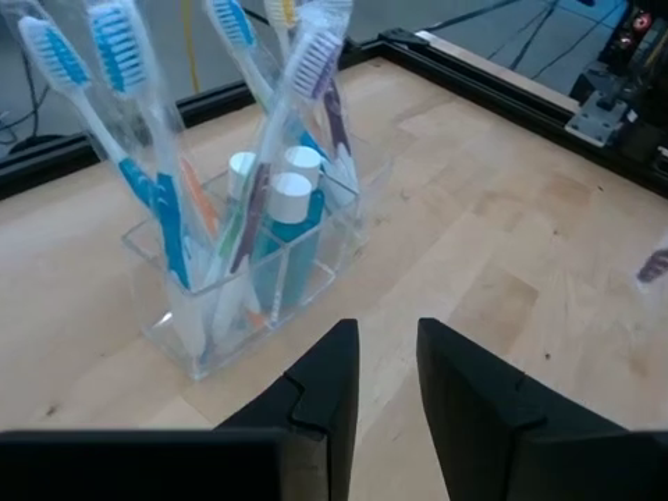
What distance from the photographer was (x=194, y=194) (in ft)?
0.805

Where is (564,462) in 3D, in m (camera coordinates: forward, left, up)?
(0.047, -0.024, -0.022)

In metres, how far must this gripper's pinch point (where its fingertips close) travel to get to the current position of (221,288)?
0.137

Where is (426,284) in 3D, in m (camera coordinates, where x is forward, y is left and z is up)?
(0.346, -0.071, -0.026)

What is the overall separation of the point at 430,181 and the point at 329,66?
10.96 inches

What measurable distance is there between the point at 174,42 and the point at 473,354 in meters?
2.720

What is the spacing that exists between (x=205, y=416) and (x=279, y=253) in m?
0.098

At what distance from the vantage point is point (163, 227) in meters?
0.202

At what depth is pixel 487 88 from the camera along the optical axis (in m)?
0.604

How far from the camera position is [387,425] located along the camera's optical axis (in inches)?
10.23

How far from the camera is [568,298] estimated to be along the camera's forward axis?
0.366m

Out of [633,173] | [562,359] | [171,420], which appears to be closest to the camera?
[171,420]

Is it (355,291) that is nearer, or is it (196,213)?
(196,213)

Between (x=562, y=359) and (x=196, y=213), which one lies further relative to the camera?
(x=562, y=359)

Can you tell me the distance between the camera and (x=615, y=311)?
365mm

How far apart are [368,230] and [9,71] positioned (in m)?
2.225

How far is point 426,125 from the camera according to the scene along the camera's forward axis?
529 mm

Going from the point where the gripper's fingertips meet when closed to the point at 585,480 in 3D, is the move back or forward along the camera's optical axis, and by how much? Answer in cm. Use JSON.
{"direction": "back", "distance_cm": 6.6}

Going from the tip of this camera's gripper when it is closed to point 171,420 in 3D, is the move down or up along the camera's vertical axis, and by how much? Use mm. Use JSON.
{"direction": "down", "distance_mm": 70}

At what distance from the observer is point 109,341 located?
0.266 meters

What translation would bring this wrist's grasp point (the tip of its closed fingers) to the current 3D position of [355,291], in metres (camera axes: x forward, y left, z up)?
(0.219, -0.003, -0.010)

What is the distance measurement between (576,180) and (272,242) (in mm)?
416

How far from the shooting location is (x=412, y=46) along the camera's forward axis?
65.8 cm

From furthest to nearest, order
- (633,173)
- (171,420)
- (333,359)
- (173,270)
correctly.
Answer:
(633,173) → (171,420) → (173,270) → (333,359)

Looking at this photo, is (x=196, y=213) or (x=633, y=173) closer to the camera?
(x=196, y=213)

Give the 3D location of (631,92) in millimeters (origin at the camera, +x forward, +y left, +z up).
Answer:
(549, -369, 196)

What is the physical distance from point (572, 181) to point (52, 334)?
0.512 metres
